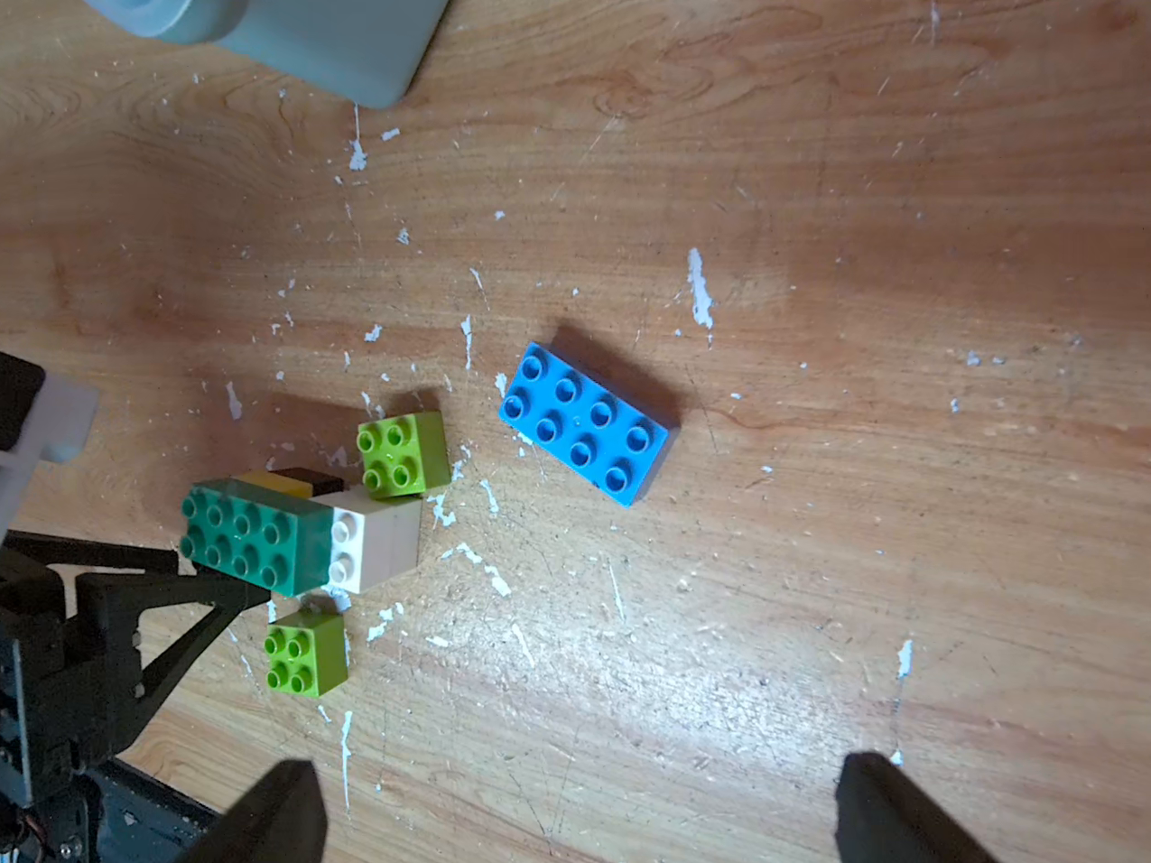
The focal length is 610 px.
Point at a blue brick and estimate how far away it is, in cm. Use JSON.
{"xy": [586, 422], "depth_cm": 22.7}
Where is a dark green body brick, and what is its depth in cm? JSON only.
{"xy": [250, 530], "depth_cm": 24.7}
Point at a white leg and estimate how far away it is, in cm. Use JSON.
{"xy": [383, 539], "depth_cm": 26.4}
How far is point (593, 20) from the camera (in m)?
0.235
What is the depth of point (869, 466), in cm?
20.8
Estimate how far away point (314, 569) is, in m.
0.251
